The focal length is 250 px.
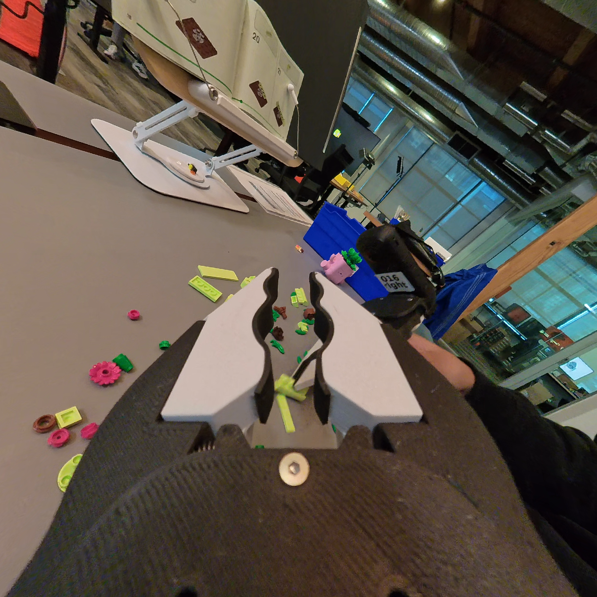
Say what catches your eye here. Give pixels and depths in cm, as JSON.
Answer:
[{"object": "instruction booklet", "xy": [205, 41], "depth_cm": 25.0}, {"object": "blue bin", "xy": [335, 232], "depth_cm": 58.6}, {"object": "white stand", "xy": [162, 168], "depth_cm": 39.2}]

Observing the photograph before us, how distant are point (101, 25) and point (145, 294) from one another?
4558 mm

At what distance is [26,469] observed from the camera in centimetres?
10.9

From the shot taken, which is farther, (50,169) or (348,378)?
(50,169)

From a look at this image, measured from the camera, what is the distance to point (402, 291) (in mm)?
286

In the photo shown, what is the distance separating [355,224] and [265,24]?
0.509 metres

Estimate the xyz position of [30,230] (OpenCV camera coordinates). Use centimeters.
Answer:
(-19.9, -5.1, 18.6)

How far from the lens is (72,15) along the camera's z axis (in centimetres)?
325.0

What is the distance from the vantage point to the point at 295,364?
0.895 feet

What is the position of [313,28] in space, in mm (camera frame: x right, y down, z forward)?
(23, -404, 375)

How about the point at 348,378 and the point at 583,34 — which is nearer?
the point at 348,378

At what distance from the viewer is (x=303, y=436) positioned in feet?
0.701

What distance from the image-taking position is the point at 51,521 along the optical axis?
103 mm

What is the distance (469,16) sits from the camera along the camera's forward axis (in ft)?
11.412

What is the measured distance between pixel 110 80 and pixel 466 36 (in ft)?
16.308

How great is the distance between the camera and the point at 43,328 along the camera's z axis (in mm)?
149

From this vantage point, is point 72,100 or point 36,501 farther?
point 72,100

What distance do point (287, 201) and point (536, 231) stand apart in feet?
21.066
